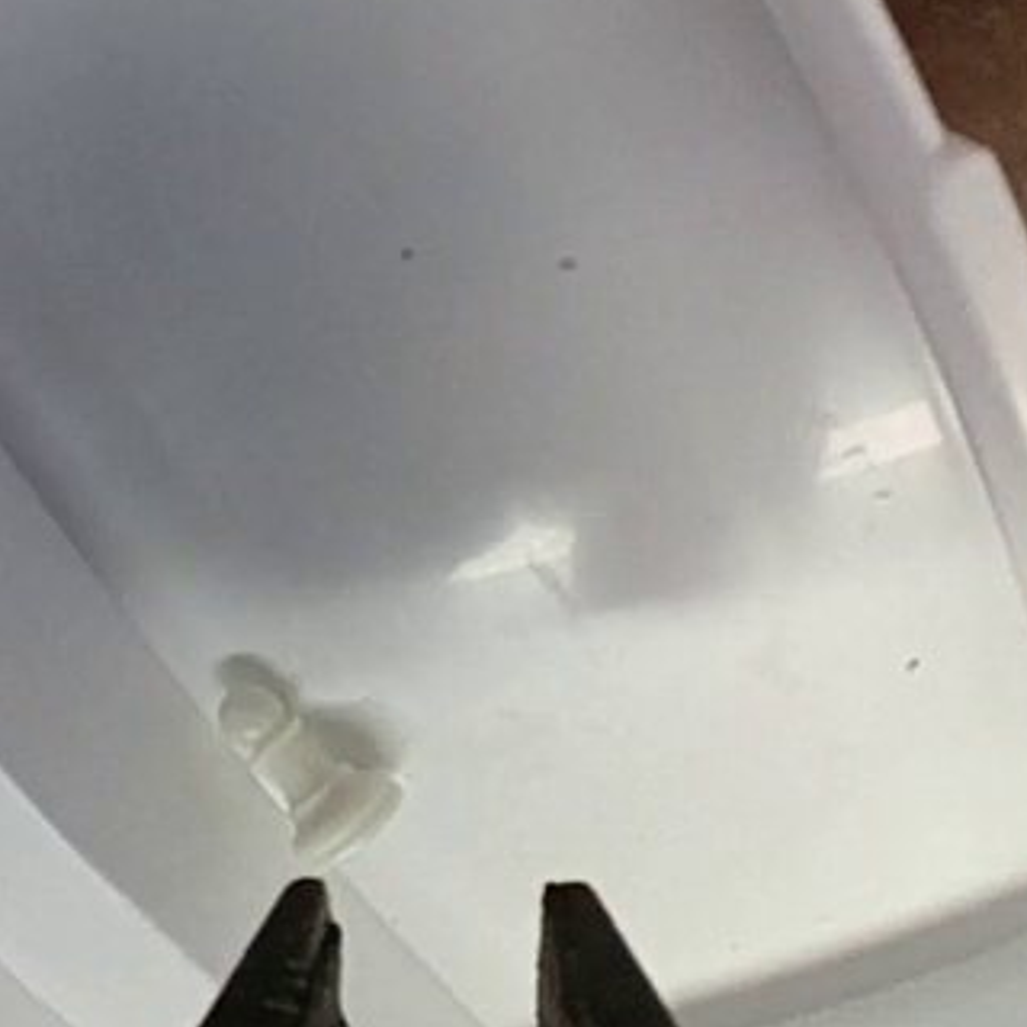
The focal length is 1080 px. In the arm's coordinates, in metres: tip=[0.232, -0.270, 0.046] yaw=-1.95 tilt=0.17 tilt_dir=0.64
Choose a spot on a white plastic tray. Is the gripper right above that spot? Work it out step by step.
White plastic tray: at (133, 129)
Where the gripper would land: (483, 713)
Offset right in the image ≈ -0.036 m
Offset up in the image ≈ 0.069 m
Image right, in the arm's axes = (cos(yaw), sin(yaw)) = (cos(-1.95), sin(-1.95)) = (-0.370, -0.929)
Image up, in the arm's axes = (-sin(yaw), cos(yaw)) = (0.929, -0.370)
Move = offset right * image right + offset up * image up = -0.036 * (-0.370, -0.929) + 0.069 * (0.929, -0.370) = (0.077, 0.008) m
Goal = tip + move = (0.232, -0.270) + (0.077, 0.008) = (0.309, -0.262) m
Distance to move = sqrt(0.077^2 + 0.008^2) = 0.077 m
Lined up (within 0.02 m)? 0.077 >= 0.02, so no
